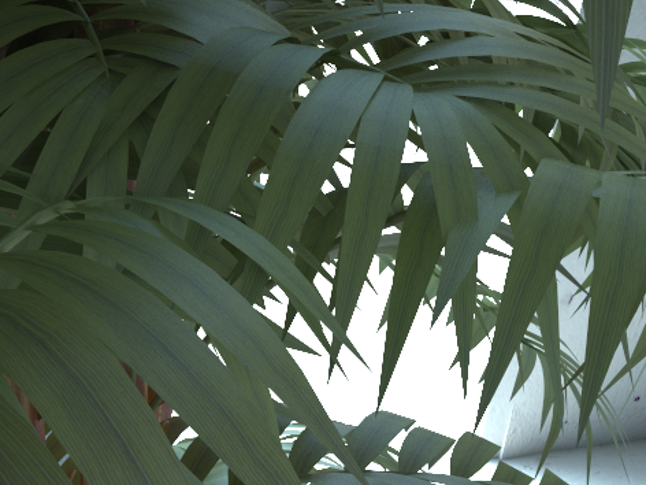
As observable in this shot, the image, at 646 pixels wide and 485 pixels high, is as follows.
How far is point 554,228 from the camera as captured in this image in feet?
0.90

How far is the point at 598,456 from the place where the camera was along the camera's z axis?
2512 mm

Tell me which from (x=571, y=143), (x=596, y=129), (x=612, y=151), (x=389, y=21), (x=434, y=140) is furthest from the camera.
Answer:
(x=571, y=143)

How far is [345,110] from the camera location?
0.30 m

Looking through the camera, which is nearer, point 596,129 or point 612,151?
point 596,129

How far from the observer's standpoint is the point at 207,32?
1.11ft

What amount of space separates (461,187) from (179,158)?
0.07m

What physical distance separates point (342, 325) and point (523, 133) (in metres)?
0.08

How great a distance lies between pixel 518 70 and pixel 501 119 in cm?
3

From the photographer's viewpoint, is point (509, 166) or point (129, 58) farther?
point (129, 58)

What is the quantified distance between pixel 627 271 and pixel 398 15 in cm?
14

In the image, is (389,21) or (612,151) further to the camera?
(612,151)

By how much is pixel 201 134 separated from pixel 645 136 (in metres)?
0.28

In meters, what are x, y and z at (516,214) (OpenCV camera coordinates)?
(0.05, -0.01, 0.29)

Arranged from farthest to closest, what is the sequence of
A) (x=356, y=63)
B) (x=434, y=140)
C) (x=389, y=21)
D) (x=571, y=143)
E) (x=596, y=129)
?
1. (x=571, y=143)
2. (x=389, y=21)
3. (x=356, y=63)
4. (x=596, y=129)
5. (x=434, y=140)

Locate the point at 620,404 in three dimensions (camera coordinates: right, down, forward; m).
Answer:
(0.61, 0.33, 2.50)

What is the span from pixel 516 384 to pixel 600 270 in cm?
59

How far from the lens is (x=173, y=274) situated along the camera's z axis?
21cm

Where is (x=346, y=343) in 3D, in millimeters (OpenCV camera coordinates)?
(5, 19, 228)

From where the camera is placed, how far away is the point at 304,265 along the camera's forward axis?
302 mm

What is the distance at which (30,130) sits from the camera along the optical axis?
298 millimetres

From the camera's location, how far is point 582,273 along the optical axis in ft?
7.19

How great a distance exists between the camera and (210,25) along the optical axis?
341 millimetres
